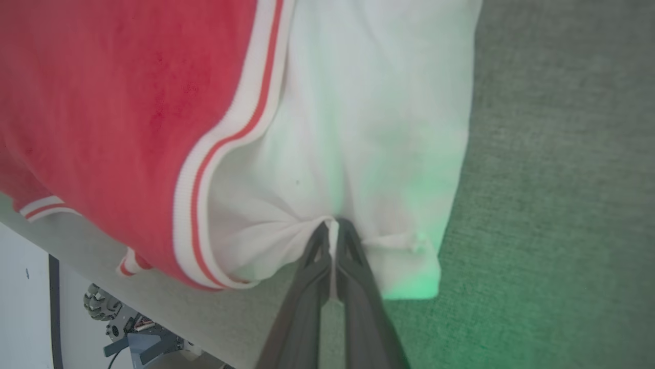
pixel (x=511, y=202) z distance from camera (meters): 0.08
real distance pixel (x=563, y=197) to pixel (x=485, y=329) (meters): 0.05
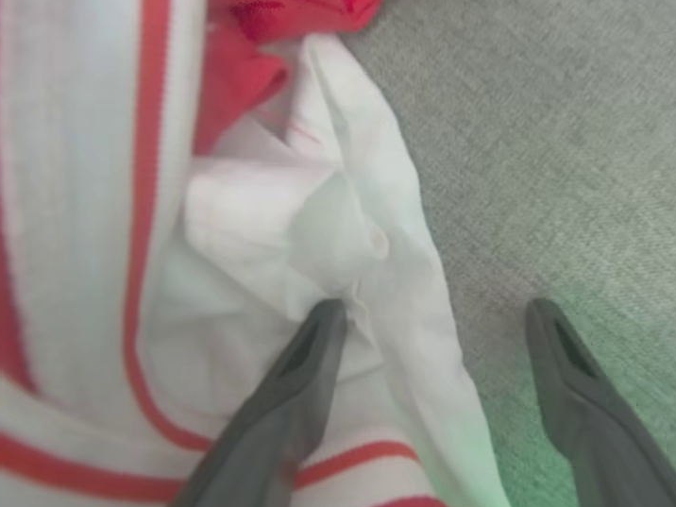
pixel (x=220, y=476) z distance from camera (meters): 0.07
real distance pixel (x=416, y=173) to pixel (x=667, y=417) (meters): 0.08
